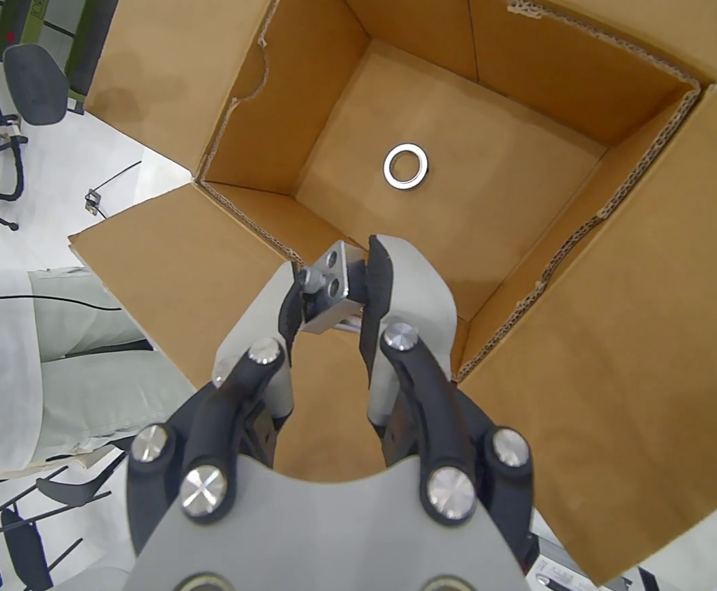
> Let me know the depth of the small metal block near [332, 283].
approx. 110 millimeters
> depth of the point at [210, 276]
approx. 247 millimeters
> Tell which is farther away: the point at [174, 251] or the point at [216, 209].
the point at [216, 209]
